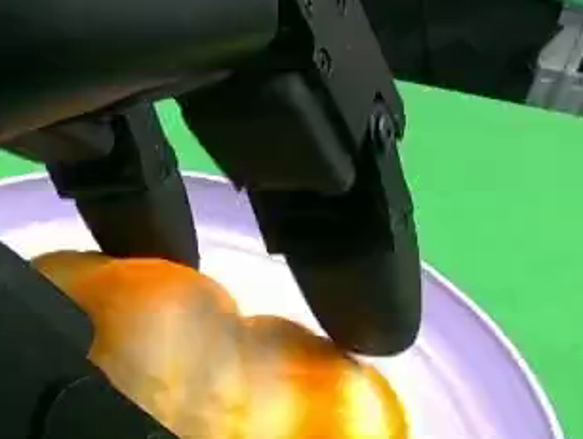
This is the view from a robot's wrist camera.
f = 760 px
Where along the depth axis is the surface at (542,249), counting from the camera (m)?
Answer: 0.357m from the camera.
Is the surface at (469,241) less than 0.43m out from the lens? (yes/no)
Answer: Yes.
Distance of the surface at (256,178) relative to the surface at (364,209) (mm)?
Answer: Roughly 21mm in a straight line.
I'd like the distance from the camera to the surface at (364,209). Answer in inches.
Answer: It's roughly 5.4in from the lens.
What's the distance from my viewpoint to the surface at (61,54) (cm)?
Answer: The depth is 6.6cm.
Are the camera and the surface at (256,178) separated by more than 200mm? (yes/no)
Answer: No.
